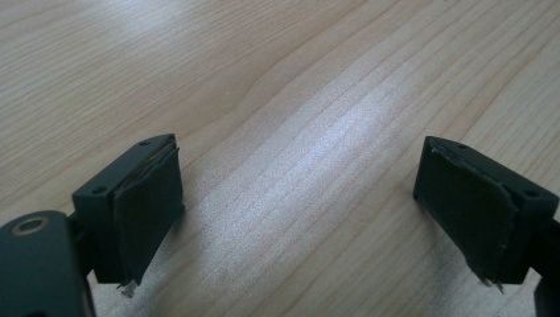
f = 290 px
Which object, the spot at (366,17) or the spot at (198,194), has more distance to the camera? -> spot at (366,17)
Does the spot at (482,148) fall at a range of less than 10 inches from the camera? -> Yes.
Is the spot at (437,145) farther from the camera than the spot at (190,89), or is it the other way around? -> spot at (190,89)
